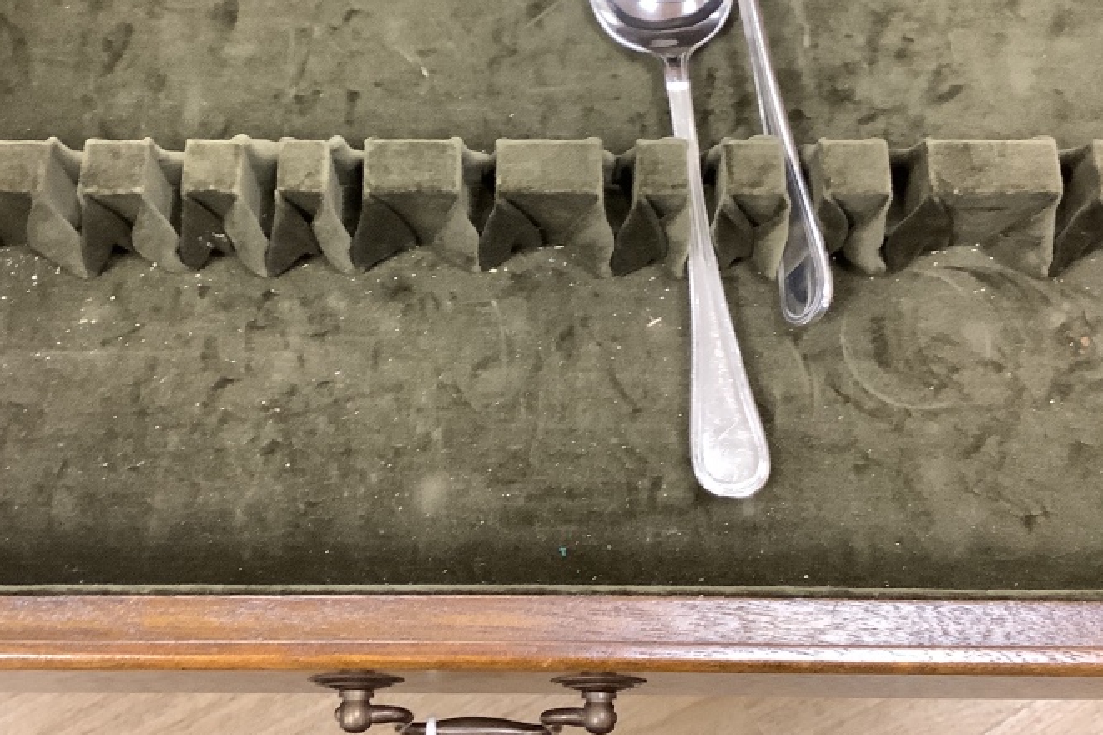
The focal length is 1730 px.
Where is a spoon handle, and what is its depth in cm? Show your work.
Location: (713, 341)
Edges: (676, 57), (735, 495)
Span in pixels = √((735 − 676)² + (495 − 57)²) = 442 px
Actual span ≈ 12.8 cm
Distance from the camera = focal length × actual span / span in pixels = 1730 × 12.8 / 442 = 50.1 cm
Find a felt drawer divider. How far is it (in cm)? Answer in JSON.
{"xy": [491, 197], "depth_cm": 51.0}
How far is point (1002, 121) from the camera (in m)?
0.531
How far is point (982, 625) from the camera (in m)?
0.437
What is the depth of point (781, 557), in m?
0.491
